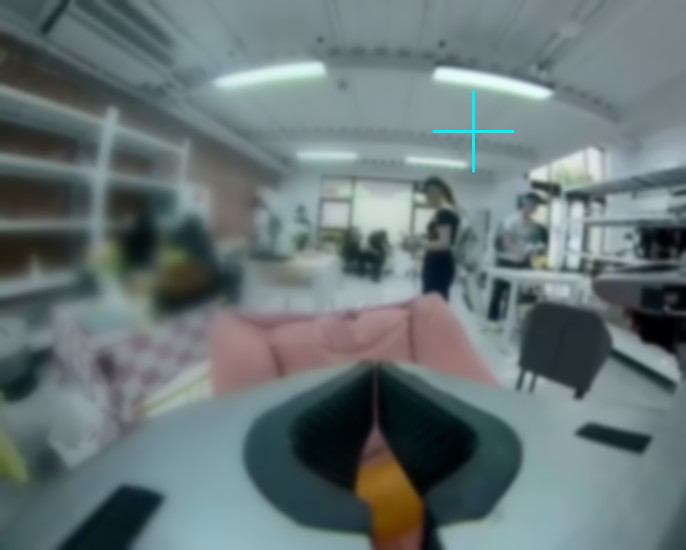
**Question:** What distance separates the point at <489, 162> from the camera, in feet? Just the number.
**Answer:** 12.2

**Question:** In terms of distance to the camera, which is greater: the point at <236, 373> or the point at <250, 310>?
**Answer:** point at <250, 310>

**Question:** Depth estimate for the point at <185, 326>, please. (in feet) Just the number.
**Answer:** 2.9

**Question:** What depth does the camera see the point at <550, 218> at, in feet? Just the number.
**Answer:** 14.7

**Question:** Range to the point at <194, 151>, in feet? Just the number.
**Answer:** 9.2

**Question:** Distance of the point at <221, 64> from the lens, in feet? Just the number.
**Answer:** 5.7

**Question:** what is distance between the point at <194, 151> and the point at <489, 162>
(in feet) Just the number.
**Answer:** 17.6

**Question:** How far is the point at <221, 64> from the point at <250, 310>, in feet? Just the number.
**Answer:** 8.5

